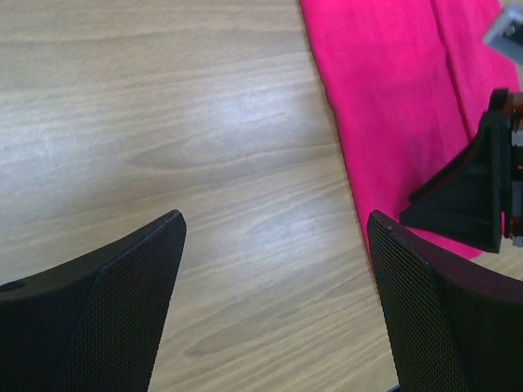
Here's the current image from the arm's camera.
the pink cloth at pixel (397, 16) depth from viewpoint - 33 cm
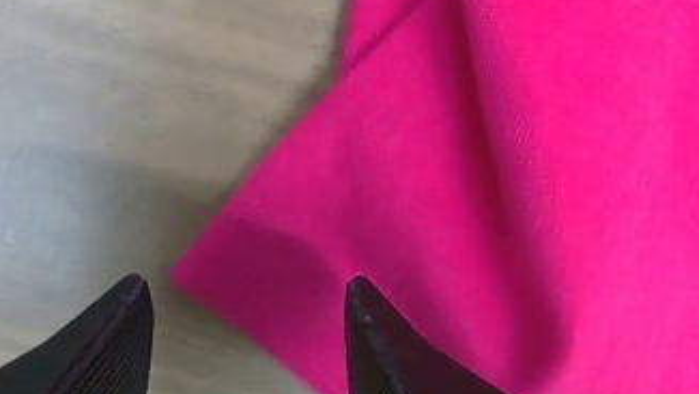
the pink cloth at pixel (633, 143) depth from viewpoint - 15 cm
